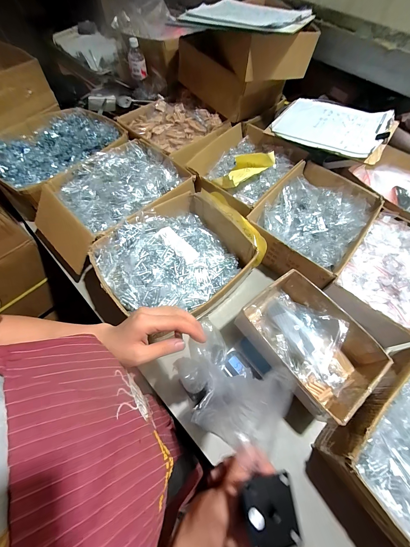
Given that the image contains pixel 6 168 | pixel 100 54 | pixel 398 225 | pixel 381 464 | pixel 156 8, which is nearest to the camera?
pixel 381 464

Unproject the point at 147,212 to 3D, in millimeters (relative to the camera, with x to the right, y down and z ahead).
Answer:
(-141, -149, 560)

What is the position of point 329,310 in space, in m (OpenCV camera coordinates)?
(0.269, 0.079, 0.495)

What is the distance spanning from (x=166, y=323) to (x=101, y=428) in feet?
0.42

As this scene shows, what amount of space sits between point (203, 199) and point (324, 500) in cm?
66.9

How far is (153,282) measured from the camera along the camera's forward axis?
48.7cm

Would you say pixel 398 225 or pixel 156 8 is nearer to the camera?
pixel 398 225

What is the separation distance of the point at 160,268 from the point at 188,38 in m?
0.76

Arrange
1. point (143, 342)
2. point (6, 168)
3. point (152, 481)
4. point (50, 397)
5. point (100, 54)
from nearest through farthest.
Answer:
point (50, 397) → point (152, 481) → point (143, 342) → point (6, 168) → point (100, 54)

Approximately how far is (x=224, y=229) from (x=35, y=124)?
67.9 centimetres

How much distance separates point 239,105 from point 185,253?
520mm

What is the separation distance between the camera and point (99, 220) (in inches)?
22.89

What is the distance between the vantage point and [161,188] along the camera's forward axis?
0.64 m

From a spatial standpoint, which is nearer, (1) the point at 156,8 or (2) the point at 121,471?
(2) the point at 121,471

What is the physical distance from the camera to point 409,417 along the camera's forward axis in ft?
1.32

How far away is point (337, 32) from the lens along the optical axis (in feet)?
2.08

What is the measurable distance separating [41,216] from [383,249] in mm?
897

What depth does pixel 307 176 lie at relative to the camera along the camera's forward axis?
0.70m

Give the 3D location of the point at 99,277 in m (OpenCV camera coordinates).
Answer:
(-0.223, 0.008, 0.483)

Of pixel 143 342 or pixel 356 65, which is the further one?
pixel 356 65

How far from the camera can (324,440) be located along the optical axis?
43.8 centimetres

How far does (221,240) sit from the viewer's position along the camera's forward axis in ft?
2.09

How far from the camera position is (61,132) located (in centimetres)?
72.7
